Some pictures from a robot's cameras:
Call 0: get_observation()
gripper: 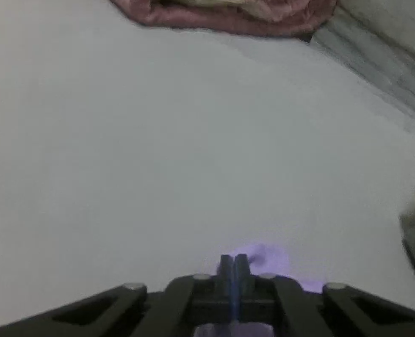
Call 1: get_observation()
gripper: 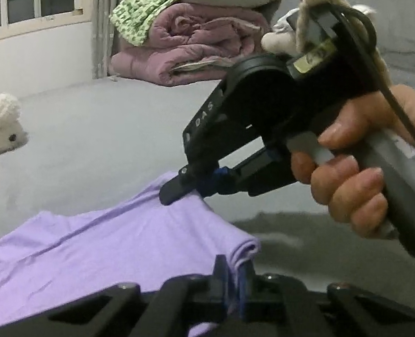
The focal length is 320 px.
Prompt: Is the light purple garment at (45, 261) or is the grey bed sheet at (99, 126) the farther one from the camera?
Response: grey bed sheet

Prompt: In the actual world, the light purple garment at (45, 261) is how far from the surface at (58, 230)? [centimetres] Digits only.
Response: 4

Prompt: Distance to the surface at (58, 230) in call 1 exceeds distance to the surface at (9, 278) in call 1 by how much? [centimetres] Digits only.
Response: 5

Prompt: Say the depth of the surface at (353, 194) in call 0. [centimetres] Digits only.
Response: 27

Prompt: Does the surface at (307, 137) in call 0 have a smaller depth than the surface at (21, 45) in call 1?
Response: yep

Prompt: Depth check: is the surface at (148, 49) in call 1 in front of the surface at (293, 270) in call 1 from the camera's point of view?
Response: nope

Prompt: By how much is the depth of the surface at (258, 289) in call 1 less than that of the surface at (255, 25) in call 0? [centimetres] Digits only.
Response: 49

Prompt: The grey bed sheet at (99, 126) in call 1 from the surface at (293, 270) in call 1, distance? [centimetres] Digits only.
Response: 54

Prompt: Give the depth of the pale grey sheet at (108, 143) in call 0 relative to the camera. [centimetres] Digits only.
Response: 23

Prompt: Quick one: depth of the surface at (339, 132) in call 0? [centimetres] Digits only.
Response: 37

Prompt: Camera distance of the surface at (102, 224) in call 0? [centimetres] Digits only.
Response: 17

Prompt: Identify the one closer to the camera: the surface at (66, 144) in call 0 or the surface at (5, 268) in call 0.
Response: surface at (5, 268) in call 0

